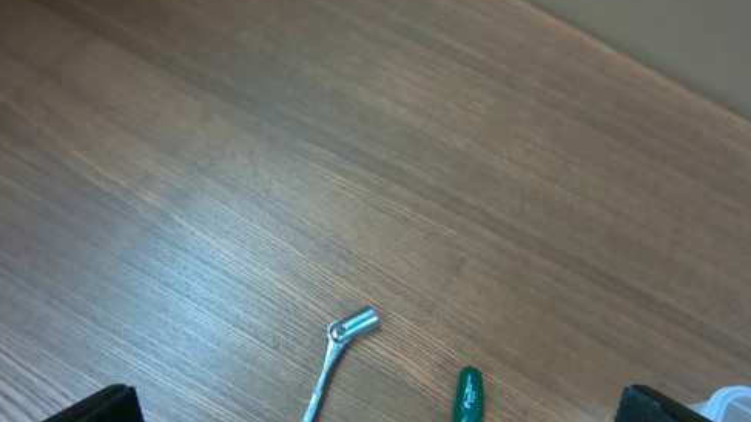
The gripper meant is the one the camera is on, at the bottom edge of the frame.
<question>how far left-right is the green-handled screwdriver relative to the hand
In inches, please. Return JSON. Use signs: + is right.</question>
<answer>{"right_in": 2.3}</answer>
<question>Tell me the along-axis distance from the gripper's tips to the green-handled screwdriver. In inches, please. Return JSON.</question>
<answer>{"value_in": 6.9}</answer>
